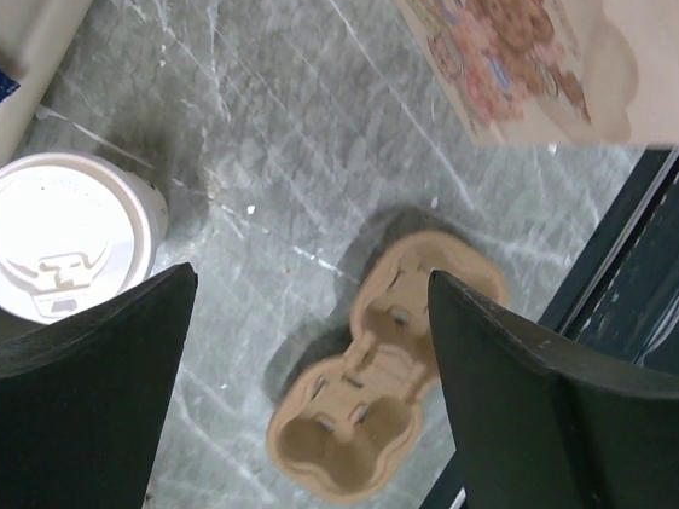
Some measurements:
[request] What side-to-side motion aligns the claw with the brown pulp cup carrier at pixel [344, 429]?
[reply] Right: 0.019 metres
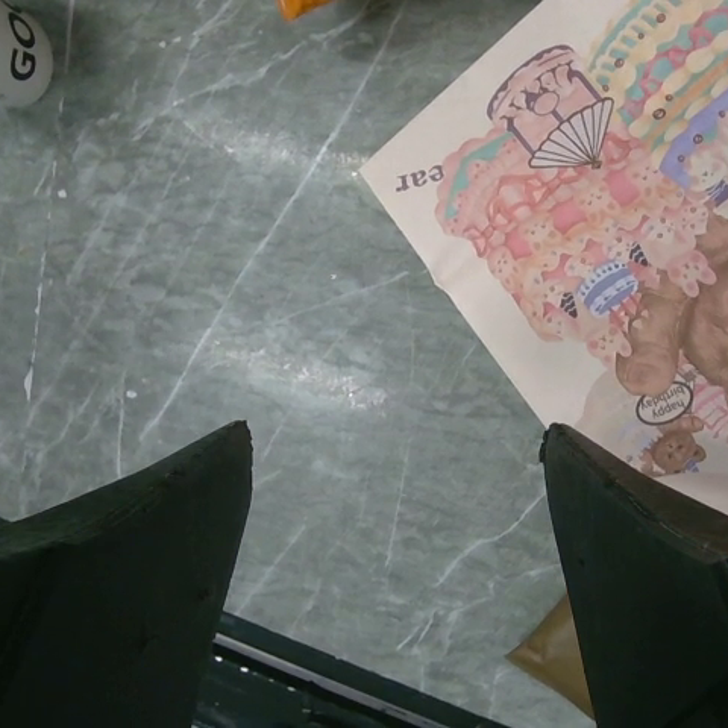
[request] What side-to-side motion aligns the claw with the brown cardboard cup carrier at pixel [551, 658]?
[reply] Right: 0.081 metres
